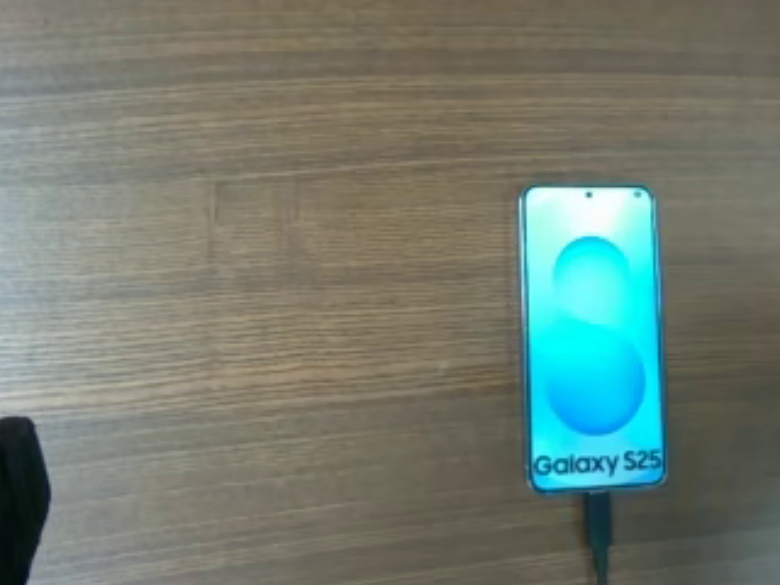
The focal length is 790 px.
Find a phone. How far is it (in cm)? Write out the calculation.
Location: (593, 371)
Opposite edges: (587, 189), (596, 489)
Apparent size = √((596 − 587)² + (489 − 189)²) = 300 px
Real size ≈ 14.4 cm
Depth = focal length × real size ÷ apparent size = 790 × 14.4 ÷ 300 = 37.9 cm
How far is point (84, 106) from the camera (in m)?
0.360
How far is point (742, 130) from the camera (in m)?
0.429
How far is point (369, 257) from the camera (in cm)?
37.7
